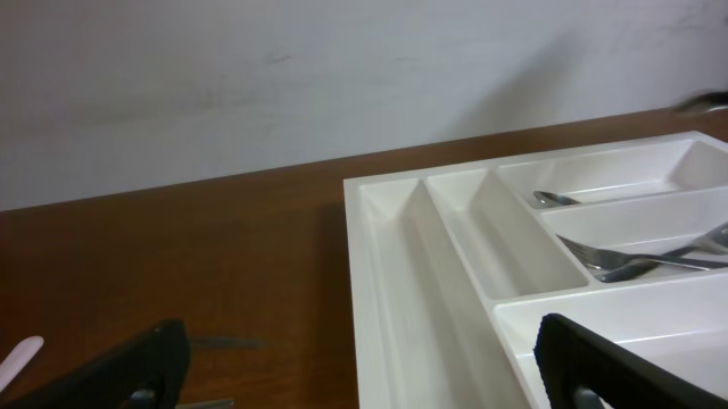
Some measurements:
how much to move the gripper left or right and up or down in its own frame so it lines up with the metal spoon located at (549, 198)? 22.0 cm to the right, then 11.2 cm down
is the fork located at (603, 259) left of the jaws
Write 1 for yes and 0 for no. 0
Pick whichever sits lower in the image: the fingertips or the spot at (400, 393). the spot at (400, 393)
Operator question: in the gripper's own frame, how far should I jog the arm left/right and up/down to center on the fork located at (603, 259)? 22.1 cm to the right, then 12.2 cm down
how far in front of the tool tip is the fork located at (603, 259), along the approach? 21.2 cm
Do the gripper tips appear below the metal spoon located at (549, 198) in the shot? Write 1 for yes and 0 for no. 1
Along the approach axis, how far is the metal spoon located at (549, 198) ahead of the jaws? 32.6 cm
